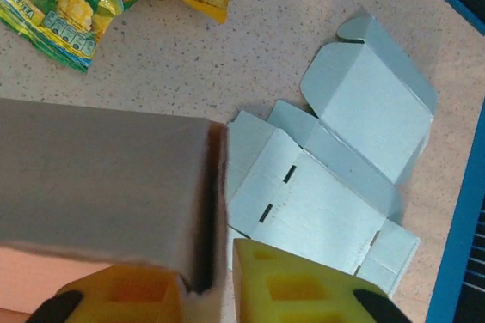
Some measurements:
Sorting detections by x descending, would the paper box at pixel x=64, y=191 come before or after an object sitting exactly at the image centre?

after

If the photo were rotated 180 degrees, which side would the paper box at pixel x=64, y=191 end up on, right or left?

right

